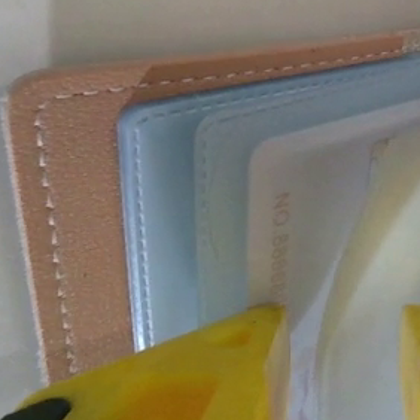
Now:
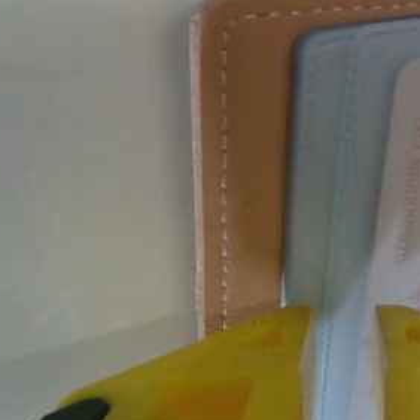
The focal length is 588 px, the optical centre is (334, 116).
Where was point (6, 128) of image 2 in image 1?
out of view
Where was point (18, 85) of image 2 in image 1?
out of view
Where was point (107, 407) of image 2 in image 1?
on the gripper
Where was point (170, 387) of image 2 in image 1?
on the gripper
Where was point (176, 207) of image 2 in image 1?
out of view
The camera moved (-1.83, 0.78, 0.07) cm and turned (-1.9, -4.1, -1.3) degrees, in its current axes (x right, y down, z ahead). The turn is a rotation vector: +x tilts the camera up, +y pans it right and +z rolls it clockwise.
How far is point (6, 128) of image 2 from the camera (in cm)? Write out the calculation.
Match in image 1: out of view, so can't triangulate
Depth ≈ 6.8 cm
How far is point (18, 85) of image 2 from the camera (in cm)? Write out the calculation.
Match in image 1: out of view, so can't triangulate
Depth ≈ 6.6 cm
